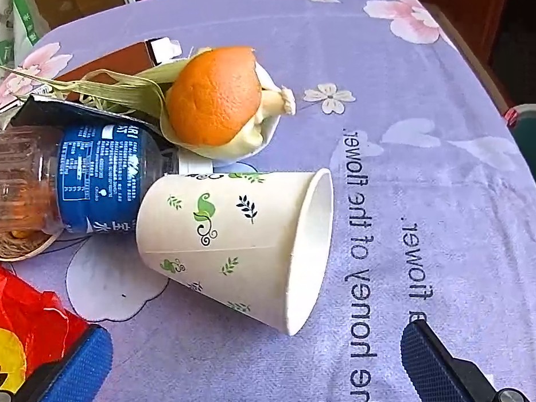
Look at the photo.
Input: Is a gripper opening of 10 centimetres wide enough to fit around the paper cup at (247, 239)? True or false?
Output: True.
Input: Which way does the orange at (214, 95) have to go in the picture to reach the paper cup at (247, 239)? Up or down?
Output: down
